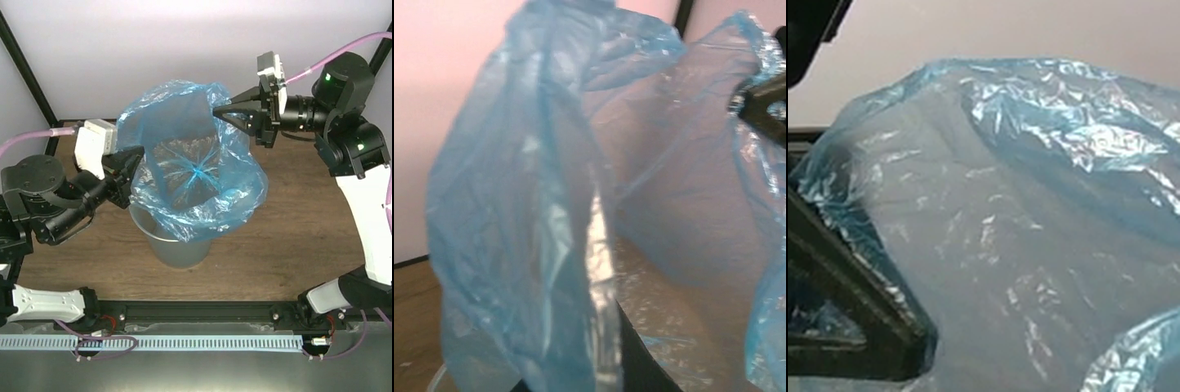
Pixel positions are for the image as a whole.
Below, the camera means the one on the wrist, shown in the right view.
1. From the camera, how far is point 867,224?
Around 23.4 centimetres
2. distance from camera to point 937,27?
Around 71.3 centimetres
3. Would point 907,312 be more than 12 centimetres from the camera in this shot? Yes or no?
Yes
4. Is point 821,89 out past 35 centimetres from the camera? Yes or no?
Yes
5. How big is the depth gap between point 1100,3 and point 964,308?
Around 46.5 centimetres
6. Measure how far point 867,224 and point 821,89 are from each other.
Around 53.1 centimetres
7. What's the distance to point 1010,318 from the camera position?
Around 22.0 centimetres
